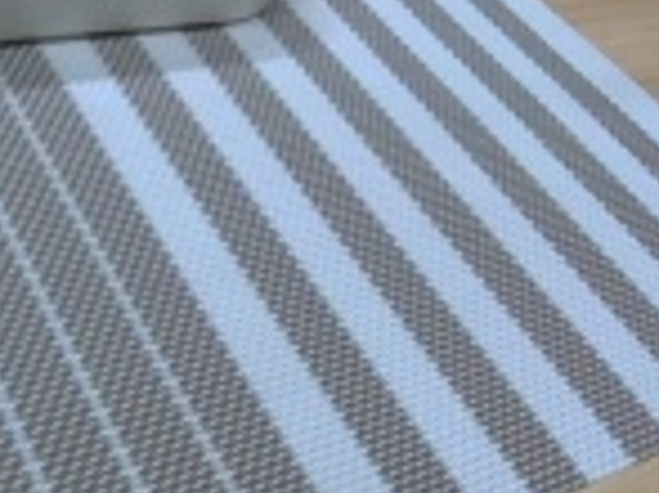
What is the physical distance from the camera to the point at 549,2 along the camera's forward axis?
0.299 meters

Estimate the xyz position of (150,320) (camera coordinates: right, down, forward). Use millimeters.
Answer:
(-31, 13, 167)

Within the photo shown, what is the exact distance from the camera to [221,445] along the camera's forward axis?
0.151 metres

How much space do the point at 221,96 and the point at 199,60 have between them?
0.014 m

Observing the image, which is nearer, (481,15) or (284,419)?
(284,419)

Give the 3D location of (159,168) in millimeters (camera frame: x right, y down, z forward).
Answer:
(-34, -15, 198)

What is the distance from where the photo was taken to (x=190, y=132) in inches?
8.27

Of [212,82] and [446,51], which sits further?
[446,51]

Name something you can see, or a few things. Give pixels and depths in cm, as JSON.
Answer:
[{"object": "placemat", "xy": [141, 298], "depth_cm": 17.1}]

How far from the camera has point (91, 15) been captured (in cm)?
22.0

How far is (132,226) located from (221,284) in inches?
0.83

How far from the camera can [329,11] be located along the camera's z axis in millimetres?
261

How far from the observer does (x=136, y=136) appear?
0.204 m

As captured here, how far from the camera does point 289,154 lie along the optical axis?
21.2cm

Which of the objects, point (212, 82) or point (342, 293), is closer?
point (342, 293)

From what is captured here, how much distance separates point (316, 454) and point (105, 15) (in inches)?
4.62

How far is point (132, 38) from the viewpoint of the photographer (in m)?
0.230

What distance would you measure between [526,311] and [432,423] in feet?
0.127
